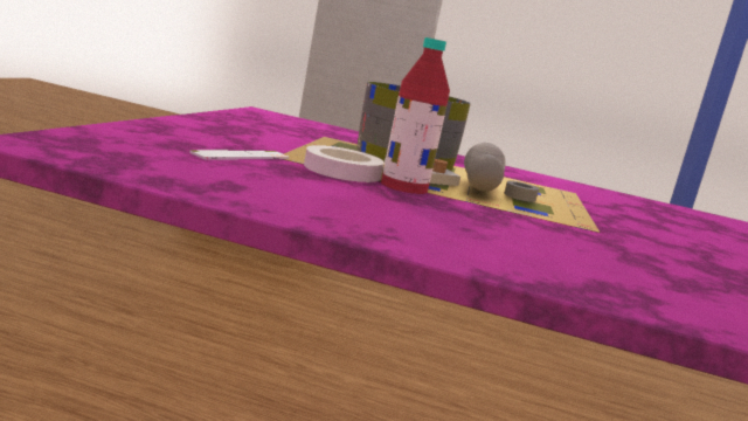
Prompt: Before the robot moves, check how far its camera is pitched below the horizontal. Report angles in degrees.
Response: 14

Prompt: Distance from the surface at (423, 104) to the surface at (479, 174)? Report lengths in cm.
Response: 17.3

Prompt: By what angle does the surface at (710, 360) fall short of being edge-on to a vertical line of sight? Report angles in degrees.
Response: 0

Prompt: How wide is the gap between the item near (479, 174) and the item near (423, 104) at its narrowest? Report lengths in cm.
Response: 8.9

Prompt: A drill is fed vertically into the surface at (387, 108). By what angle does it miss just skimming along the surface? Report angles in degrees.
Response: 0

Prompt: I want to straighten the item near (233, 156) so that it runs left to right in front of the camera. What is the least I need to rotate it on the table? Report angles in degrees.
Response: 49

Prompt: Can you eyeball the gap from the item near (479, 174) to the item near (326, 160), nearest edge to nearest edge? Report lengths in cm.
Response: 13.8

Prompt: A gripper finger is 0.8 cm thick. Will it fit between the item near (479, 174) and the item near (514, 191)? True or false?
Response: True.

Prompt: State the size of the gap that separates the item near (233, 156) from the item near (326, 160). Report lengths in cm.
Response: 2.5

